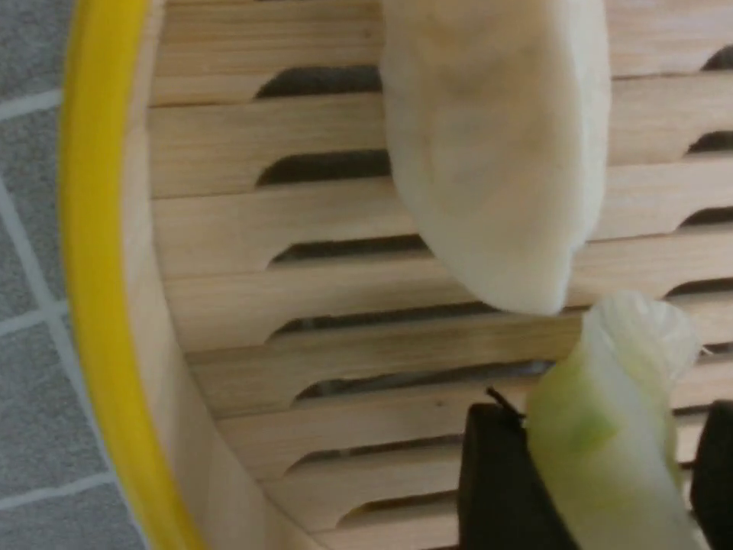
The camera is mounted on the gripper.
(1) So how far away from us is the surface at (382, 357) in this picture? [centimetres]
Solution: Around 13.4 centimetres
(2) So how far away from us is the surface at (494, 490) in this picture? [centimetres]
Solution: Around 9.0 centimetres
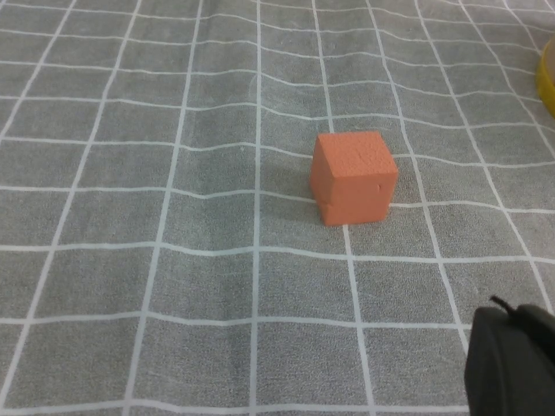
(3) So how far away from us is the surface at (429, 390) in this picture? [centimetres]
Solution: Around 22.0 centimetres
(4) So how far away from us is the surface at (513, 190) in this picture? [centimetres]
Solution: Around 31.5 centimetres
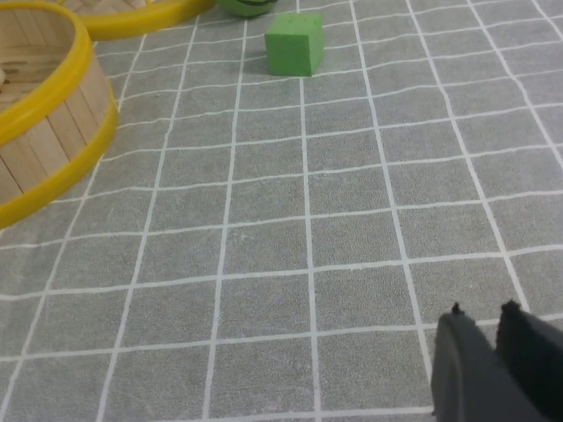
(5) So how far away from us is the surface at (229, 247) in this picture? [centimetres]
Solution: Around 30.9 centimetres
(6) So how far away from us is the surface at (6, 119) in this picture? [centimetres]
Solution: Around 32.0 centimetres
